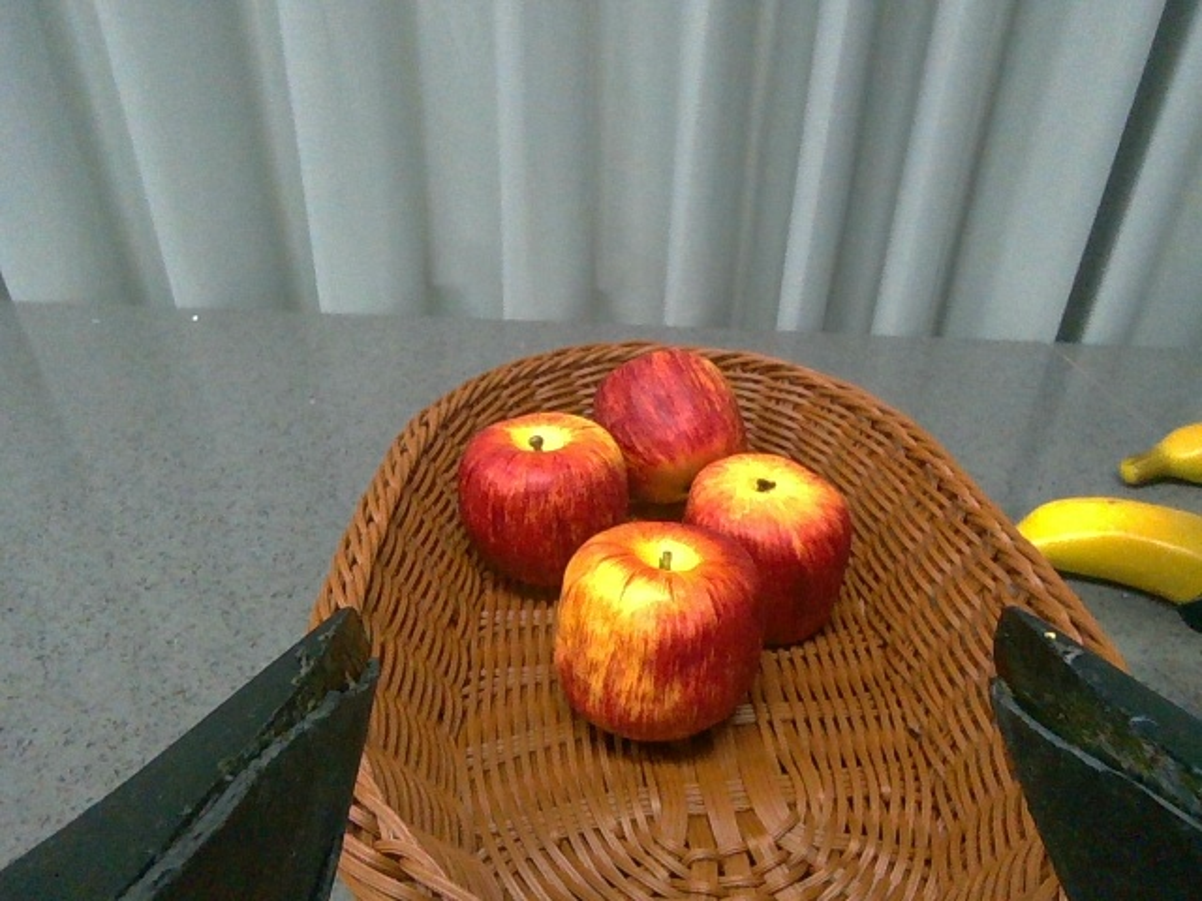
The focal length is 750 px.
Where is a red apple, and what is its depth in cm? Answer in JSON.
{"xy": [539, 473], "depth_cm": 29.2}
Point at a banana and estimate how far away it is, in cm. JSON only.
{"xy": [1174, 458], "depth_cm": 43.0}
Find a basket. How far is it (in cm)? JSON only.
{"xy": [857, 779], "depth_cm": 24.3}
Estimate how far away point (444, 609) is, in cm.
29.1
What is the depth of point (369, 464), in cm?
43.7
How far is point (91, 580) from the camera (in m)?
0.344
